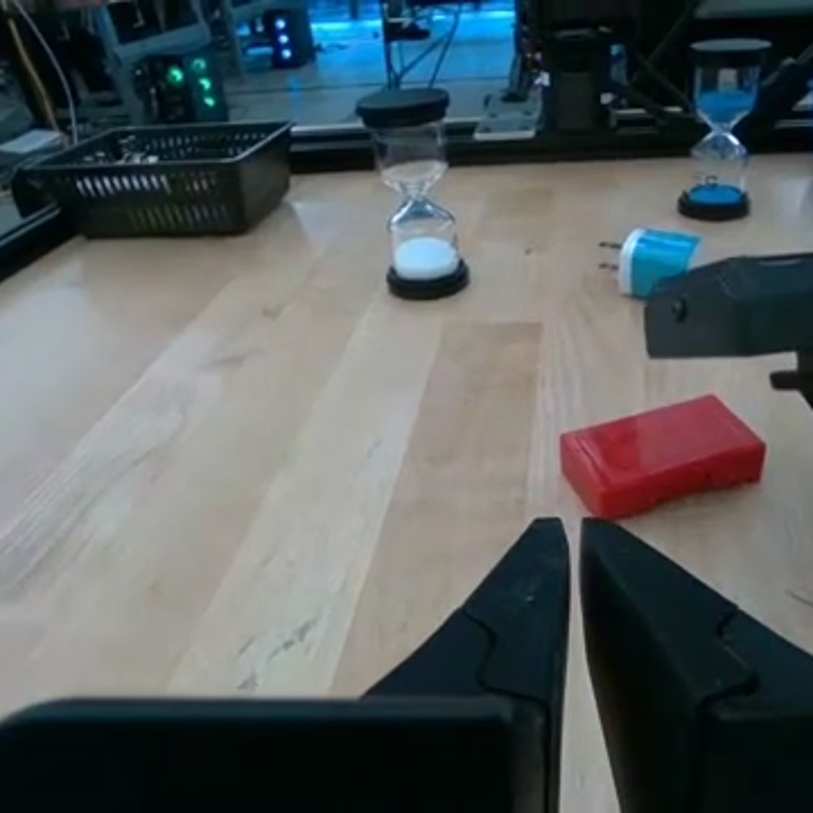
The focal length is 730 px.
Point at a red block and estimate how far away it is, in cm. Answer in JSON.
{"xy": [680, 450], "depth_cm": 24.4}
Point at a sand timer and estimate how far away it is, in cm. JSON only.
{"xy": [398, 114], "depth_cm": 34.7}
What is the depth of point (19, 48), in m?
3.563
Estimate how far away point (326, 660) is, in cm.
20.2
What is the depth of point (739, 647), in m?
0.066
